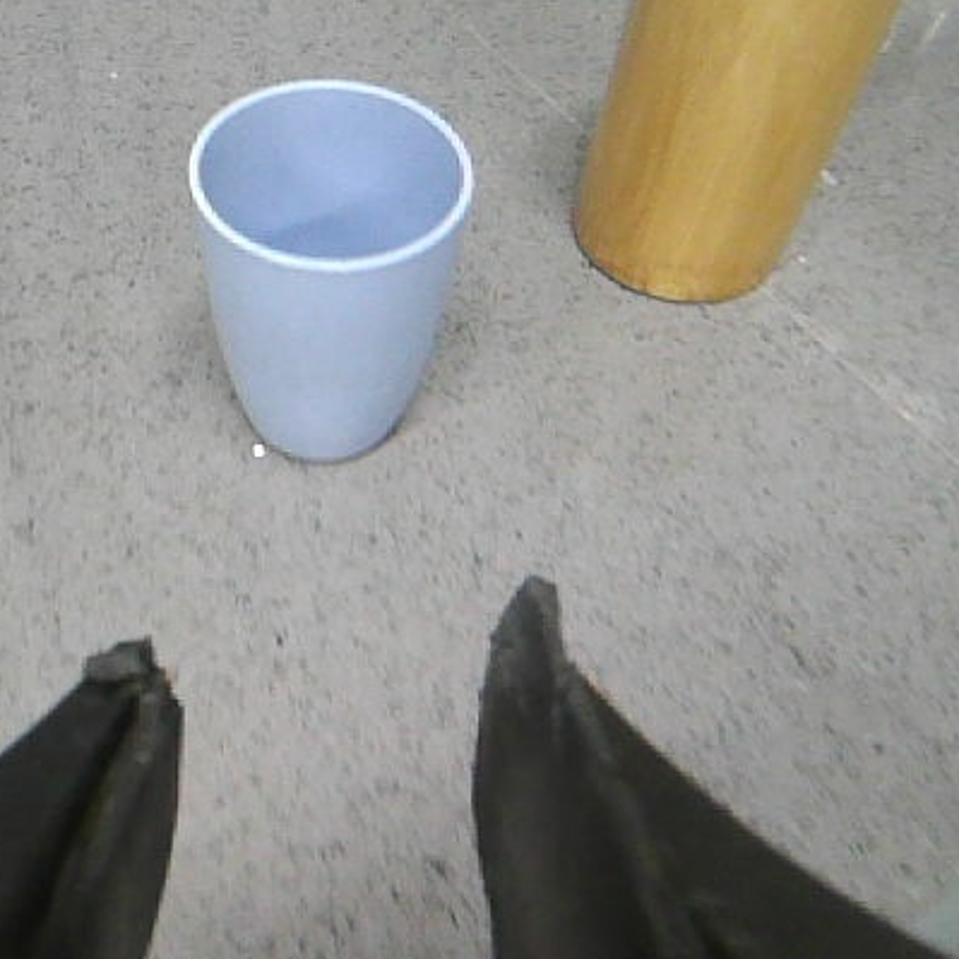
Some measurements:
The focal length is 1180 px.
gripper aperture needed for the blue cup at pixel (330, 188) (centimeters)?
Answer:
7.1 cm
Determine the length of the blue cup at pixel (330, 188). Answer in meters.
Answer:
0.116 m
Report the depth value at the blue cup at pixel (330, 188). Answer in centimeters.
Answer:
37.1 cm
